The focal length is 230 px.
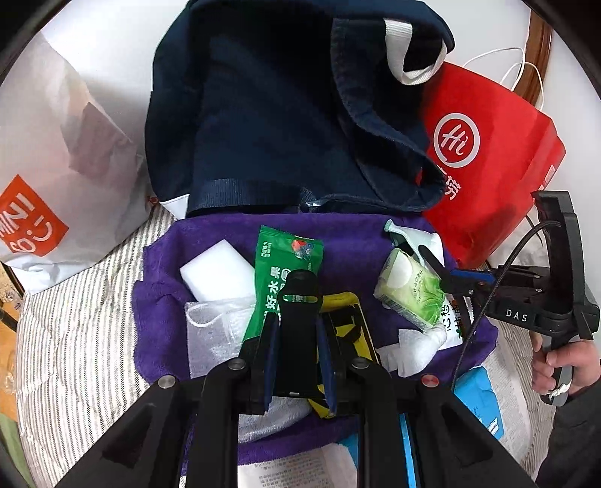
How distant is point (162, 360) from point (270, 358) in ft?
0.314

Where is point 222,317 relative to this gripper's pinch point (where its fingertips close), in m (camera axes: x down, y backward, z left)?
(0.006, -0.024, 0.053)

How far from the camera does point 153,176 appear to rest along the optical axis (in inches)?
8.25

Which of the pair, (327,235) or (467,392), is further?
(327,235)

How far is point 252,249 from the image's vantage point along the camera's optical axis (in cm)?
23.2

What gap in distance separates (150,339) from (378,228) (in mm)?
270

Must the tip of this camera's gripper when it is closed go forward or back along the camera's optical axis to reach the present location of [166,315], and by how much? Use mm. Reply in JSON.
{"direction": "forward", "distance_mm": 21}

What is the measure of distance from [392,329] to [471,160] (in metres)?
0.244

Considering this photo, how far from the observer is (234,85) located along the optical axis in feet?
0.644

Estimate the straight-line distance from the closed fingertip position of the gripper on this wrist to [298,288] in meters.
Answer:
0.019

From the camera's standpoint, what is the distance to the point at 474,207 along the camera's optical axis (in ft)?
0.761

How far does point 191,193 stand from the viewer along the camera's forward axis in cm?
20.6

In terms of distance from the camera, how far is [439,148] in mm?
267

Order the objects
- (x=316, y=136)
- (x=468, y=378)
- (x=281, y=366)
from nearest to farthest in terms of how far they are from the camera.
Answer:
(x=281, y=366)
(x=468, y=378)
(x=316, y=136)

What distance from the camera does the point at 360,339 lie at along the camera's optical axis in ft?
0.603

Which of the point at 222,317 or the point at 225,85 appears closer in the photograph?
the point at 222,317

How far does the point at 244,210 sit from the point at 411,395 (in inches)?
8.43

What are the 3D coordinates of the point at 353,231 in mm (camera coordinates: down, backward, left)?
(-35, -268, -67)

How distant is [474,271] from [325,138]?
0.243 m

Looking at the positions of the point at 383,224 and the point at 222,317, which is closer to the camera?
the point at 222,317

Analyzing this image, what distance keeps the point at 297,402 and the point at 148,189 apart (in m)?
0.291

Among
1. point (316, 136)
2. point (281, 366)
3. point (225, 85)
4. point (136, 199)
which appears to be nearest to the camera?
point (281, 366)

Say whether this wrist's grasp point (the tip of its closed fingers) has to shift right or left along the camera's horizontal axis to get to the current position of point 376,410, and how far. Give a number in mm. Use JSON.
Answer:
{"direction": "right", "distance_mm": 23}

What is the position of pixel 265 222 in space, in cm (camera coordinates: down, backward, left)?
(-3.8, -23.0, 3.2)

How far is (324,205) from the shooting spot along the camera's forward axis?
10.01 inches

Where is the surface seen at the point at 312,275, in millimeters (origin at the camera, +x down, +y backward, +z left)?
(9, -135, -9)

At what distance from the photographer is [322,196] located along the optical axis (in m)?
0.259
